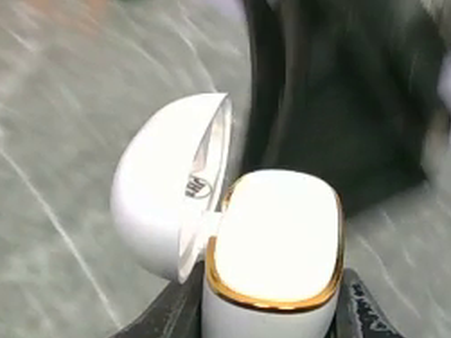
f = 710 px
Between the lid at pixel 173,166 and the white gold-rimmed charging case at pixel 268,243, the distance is 2.0 centimetres.
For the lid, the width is 1.8 centimetres.
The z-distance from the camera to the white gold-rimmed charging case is 11.8 centimetres.
